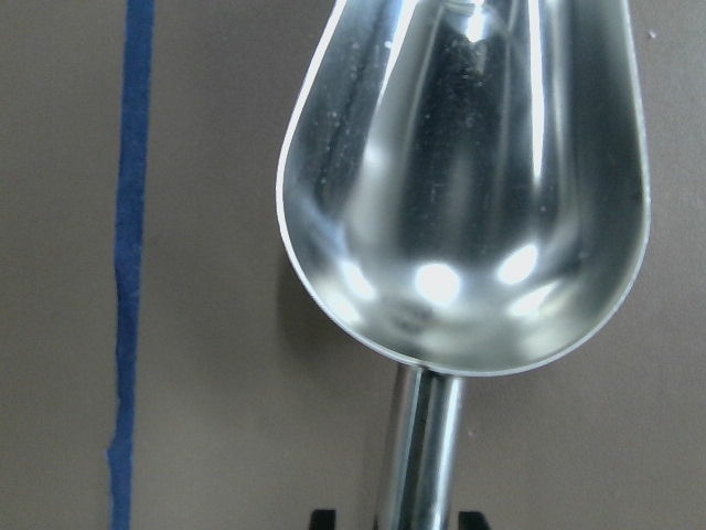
* **camera-to-spot at pixel (50,212) distance:** 17.8 cm
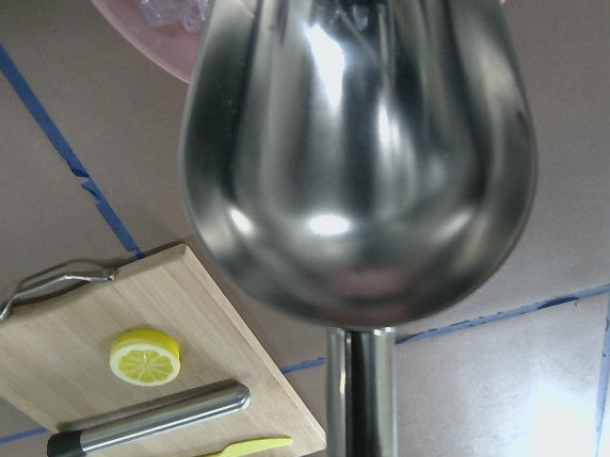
* **camera-to-spot at pixel (430,239) distance:** 9.8 cm
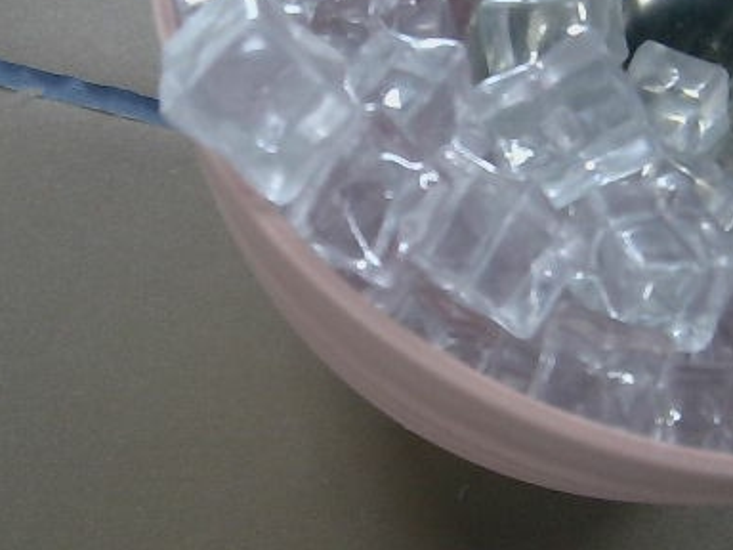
* **camera-to-spot at pixel (79,325) distance:** 22.7 cm
